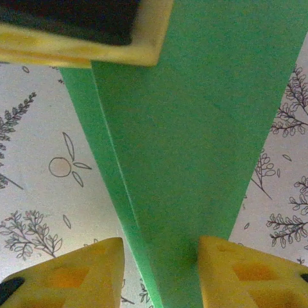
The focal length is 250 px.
The estimated depth of pixel (230, 246) from the camera is 80 mm.
Depth-wise, of pixel (307, 66) and pixel (86, 275), the nearer is pixel (86, 275).
The range from the camera to the paper plane at pixel (201, 141) is 89 mm.
